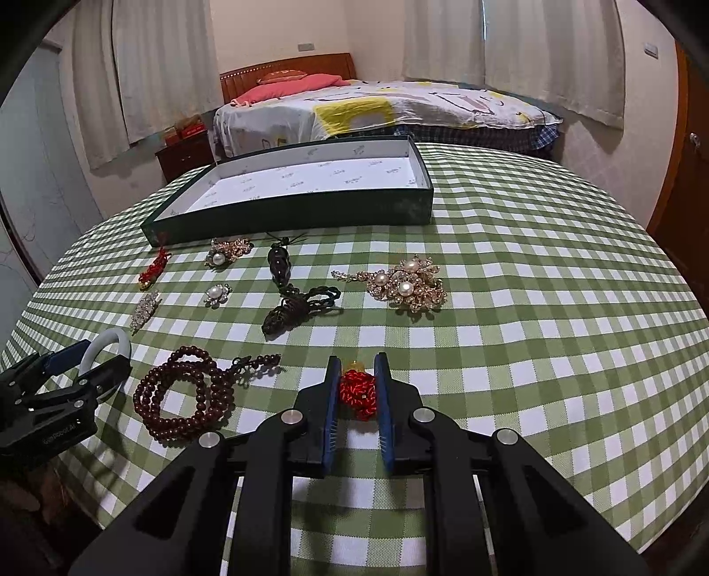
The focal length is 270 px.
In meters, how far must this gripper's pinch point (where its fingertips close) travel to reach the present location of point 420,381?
0.032

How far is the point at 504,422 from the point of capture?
10.9 cm

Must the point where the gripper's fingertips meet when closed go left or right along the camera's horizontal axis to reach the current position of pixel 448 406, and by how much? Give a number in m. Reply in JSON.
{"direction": "right", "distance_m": 0.043}

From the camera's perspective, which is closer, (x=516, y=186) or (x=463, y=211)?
(x=463, y=211)

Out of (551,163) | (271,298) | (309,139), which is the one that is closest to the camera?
(271,298)

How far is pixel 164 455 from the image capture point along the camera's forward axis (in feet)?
0.340

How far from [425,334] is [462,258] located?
0.079 m

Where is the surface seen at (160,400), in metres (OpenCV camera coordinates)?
(-0.124, 0.065, 0.128)

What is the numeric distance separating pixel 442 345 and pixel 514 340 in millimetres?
45

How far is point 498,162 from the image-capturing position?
1.190 feet

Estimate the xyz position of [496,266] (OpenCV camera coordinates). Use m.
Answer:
(0.105, -0.023, 0.187)

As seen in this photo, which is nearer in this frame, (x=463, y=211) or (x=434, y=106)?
(x=463, y=211)

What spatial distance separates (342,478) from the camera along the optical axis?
10.0 centimetres

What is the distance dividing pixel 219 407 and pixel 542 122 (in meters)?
1.579

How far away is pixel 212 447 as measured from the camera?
61 mm

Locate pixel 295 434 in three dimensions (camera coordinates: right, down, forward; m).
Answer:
(-0.018, 0.041, 0.072)

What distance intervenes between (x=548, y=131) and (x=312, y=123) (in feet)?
4.033

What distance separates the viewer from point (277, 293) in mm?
187

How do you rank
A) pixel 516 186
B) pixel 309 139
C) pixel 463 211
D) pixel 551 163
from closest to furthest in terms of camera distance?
pixel 463 211, pixel 516 186, pixel 551 163, pixel 309 139

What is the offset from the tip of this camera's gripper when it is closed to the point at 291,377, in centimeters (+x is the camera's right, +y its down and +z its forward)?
(-3.7, 0.7, 1.0)

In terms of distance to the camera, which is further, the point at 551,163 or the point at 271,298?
the point at 551,163

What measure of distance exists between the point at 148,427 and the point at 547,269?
0.298 meters

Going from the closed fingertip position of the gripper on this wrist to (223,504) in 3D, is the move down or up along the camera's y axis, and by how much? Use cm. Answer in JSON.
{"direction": "down", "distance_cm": 2.0}

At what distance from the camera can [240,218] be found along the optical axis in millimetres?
234

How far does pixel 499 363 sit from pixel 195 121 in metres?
2.455

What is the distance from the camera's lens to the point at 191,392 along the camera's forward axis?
0.438ft

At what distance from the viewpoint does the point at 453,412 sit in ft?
0.387
